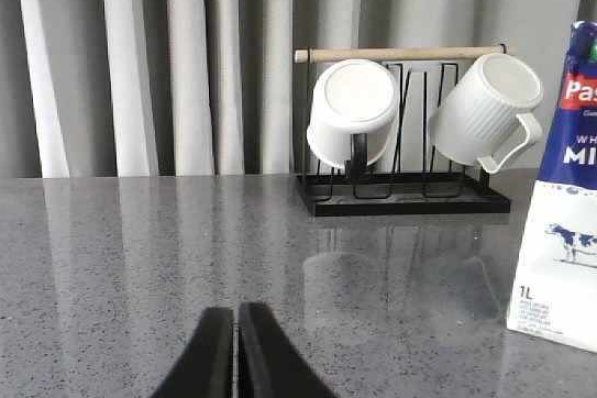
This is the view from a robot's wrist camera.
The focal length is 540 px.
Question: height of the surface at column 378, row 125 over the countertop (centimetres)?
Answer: 11.1

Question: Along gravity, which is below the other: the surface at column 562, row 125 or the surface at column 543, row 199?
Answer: surface at column 543, row 199

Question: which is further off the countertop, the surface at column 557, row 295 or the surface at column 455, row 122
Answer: surface at column 455, row 122

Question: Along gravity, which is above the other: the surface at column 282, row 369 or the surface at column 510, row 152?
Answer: surface at column 282, row 369

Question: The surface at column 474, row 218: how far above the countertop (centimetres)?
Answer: 0.0

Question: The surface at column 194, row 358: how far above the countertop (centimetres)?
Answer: 15.1

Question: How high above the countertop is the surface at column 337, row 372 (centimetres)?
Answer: 0.0

